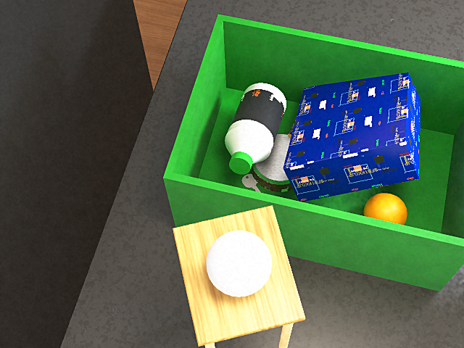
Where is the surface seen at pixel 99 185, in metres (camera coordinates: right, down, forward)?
(-0.300, 0.026, 1.554)

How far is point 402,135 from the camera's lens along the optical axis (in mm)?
831

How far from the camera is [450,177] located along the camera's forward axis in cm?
99.9

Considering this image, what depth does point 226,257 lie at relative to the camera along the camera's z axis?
0.58 meters

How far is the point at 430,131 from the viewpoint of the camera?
3.452 ft

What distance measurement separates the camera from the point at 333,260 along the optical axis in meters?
0.94

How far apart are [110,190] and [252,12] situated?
65.9cm

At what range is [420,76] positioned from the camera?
0.94 meters

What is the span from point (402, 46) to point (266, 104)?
0.990 feet

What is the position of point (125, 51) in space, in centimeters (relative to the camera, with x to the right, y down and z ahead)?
(-23.8, -27.1, 152.1)

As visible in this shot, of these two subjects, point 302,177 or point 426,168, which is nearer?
point 302,177

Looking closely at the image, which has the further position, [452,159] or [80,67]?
[80,67]

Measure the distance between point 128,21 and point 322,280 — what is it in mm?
809

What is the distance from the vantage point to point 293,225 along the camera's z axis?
870 millimetres

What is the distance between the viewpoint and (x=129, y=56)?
155.8 cm

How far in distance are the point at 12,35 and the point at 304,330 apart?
0.59 metres
